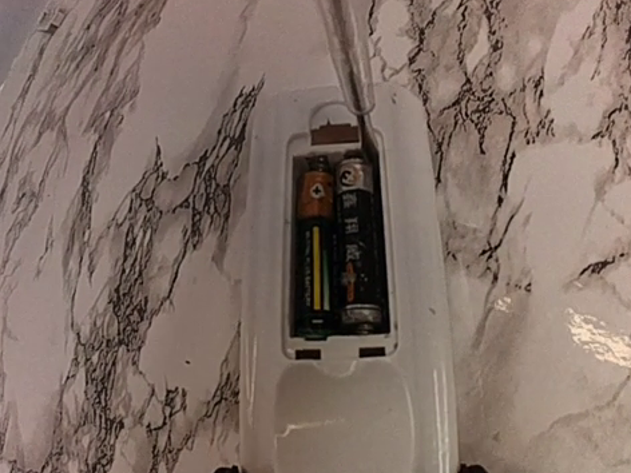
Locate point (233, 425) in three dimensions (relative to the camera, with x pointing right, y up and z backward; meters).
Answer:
(-0.029, -0.064, -0.144)

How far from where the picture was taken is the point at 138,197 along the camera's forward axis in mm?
191

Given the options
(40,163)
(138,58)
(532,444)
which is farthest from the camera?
(40,163)

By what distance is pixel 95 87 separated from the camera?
0.236 m

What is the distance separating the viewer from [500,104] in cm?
12.5

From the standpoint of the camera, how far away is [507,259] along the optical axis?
0.378 ft

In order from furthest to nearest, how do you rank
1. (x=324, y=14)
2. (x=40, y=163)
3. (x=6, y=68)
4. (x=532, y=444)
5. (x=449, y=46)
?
(x=6, y=68) > (x=40, y=163) > (x=324, y=14) > (x=449, y=46) > (x=532, y=444)

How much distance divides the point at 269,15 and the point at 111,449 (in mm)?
201

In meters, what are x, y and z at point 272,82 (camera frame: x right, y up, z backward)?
(-0.017, 0.060, -0.169)

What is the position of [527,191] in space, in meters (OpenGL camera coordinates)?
(0.059, 0.013, -0.116)

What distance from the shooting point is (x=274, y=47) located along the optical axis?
17.3cm

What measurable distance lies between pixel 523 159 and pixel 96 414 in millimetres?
198

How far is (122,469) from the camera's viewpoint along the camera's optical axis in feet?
0.542

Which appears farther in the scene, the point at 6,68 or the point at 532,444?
the point at 6,68

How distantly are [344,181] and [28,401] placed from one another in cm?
22.4

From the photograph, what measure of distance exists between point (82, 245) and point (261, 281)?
148mm

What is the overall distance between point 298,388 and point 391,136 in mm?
65

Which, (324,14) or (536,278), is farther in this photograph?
(324,14)

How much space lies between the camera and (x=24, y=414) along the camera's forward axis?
210 mm

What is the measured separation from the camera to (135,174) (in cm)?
19.6

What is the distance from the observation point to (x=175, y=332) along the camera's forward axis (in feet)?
0.539

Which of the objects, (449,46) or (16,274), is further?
(16,274)

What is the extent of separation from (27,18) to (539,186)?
0.460 meters
